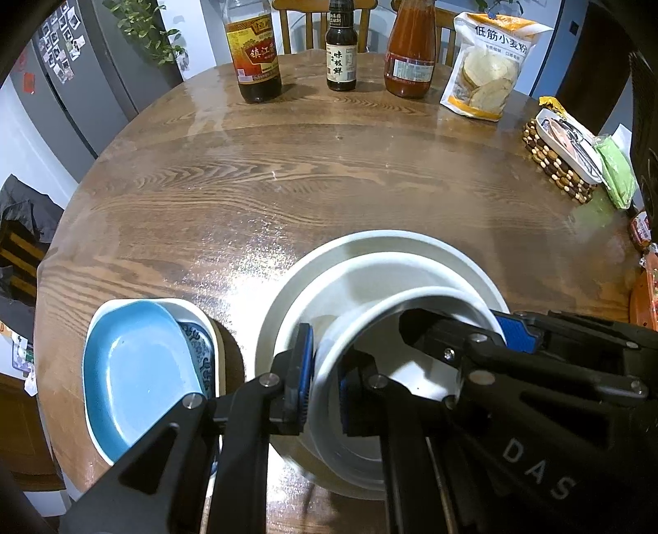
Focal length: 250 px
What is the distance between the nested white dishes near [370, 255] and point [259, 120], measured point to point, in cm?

Somewhere around 26.2cm.

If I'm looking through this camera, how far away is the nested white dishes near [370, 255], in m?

0.124m or so.

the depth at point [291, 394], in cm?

I'd say 7.0cm.

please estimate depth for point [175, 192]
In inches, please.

The depth is 9.0in.

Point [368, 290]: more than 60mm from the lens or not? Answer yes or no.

yes

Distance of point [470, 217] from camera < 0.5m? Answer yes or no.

yes

